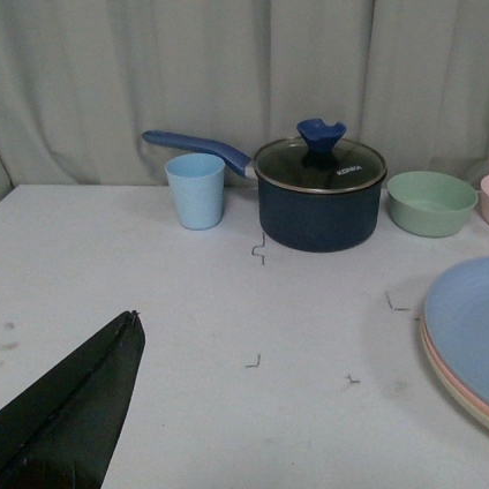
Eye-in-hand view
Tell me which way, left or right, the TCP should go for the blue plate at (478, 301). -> right
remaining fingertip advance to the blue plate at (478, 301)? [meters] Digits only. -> 0.30
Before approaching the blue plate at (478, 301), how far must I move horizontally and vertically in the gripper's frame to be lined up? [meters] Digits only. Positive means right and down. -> (0.20, 0.25)
